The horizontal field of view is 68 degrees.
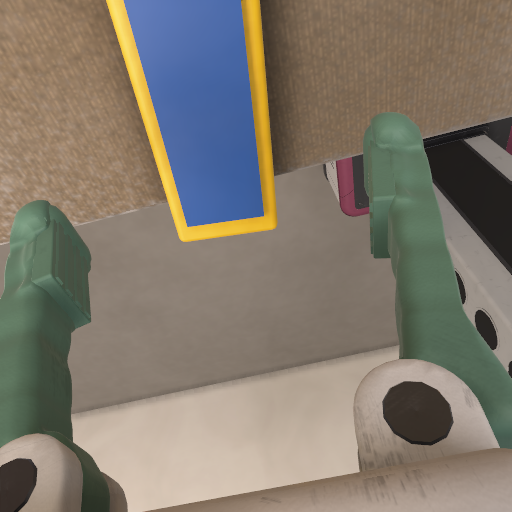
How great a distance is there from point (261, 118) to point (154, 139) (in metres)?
0.052

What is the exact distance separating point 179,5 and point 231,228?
11.2cm

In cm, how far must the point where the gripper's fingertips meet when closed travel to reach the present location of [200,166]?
6.5

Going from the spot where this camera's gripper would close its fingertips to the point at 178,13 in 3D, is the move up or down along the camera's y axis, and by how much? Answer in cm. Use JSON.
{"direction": "up", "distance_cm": 7.2}

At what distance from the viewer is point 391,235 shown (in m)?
0.095

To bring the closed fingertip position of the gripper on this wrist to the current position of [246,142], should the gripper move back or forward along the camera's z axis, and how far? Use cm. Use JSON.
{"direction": "forward", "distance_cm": 5.3}

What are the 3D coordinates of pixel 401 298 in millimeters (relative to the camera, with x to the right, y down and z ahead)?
(29, 8, 76)

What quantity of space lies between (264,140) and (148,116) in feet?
0.184

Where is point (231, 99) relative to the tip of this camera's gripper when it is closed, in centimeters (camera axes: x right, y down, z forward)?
(0.3, -4.9, 3.9)

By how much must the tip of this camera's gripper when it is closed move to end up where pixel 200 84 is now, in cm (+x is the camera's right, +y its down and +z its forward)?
(-1.0, -5.3, 3.3)

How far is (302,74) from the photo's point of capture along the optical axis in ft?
0.630

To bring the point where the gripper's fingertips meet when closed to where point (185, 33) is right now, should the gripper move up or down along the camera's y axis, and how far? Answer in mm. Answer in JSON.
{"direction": "up", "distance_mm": 67}

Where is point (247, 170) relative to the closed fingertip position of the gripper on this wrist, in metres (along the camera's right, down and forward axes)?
(0.010, -0.022, 0.063)

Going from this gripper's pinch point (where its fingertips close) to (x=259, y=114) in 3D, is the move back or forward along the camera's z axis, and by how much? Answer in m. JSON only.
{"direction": "forward", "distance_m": 0.048}

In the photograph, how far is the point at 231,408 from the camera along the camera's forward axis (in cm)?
166.2

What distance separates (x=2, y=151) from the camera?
20.3 centimetres

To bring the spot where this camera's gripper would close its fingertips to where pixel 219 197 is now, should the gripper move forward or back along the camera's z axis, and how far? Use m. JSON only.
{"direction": "forward", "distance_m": 0.073}

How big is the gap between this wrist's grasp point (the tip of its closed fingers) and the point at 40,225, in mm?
56

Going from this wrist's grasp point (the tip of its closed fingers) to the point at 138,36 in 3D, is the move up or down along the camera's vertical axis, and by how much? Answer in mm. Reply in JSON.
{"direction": "up", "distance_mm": 66}

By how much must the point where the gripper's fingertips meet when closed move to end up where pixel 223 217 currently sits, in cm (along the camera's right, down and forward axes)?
(-0.4, 0.0, 8.1)
